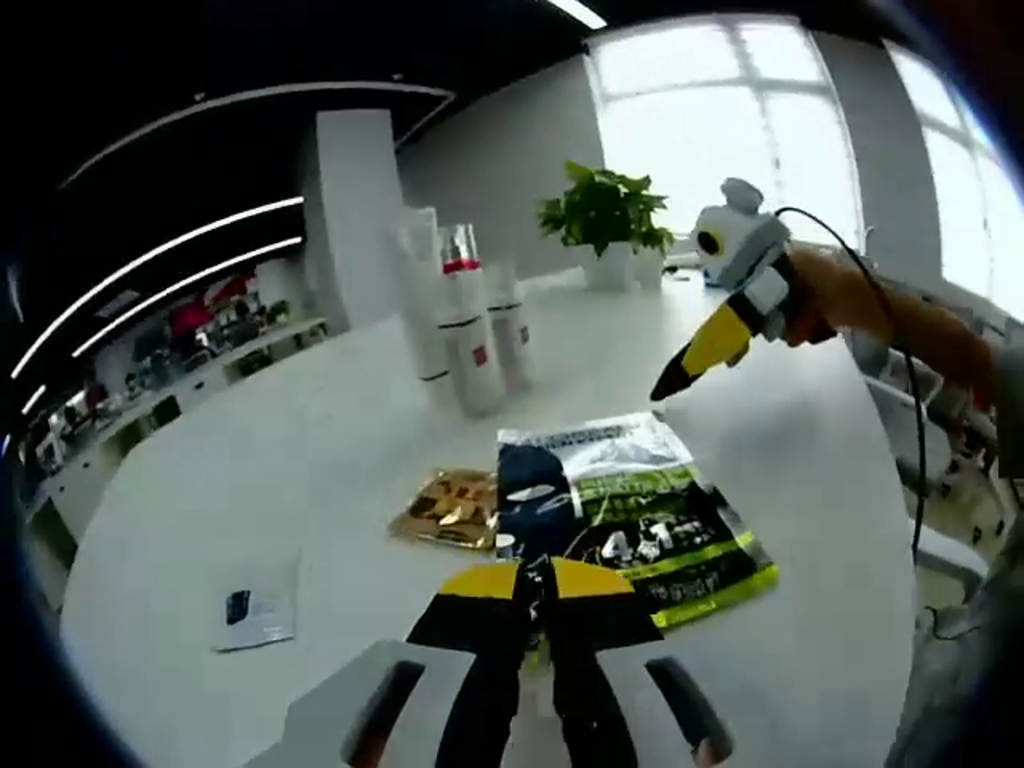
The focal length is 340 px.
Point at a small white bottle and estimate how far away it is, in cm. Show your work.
Pixel: (464, 324)
Endpoints: (438, 325), (486, 317)
Apparent size = √((486 − 438)² + (325 − 317)²) = 49 px
Real size ≈ 3.8 cm
Depth = focal length × real size / apparent size = 340 × 3.8 / 49 = 26.4 cm
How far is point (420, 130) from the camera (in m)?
2.56
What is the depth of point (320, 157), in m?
1.75
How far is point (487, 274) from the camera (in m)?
0.28
